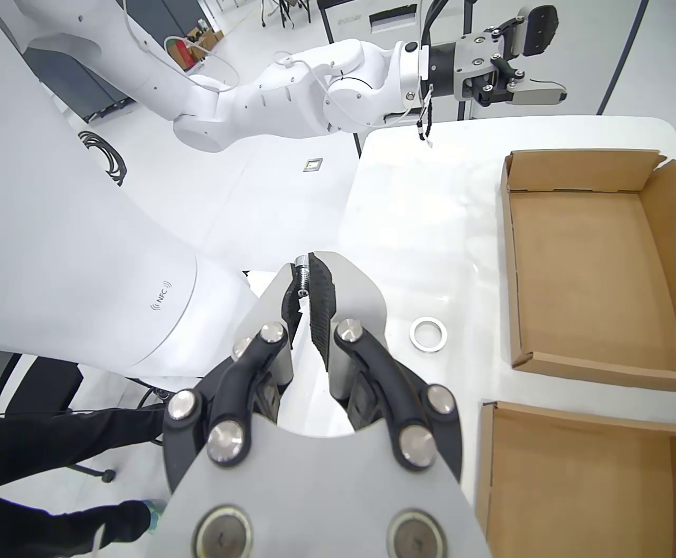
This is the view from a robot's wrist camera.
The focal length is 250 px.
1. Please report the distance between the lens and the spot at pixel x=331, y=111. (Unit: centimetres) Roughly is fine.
The spot at pixel x=331, y=111 sits about 35cm away.
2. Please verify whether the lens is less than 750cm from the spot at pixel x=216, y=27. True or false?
true
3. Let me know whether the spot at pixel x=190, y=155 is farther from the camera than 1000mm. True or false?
true
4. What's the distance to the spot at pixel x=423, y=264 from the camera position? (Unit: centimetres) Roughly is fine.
I'd estimate 41cm.
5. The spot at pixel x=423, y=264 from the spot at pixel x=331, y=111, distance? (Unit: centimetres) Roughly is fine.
That's roughly 27cm.
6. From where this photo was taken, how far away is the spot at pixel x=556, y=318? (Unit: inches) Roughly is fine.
That's 12in.
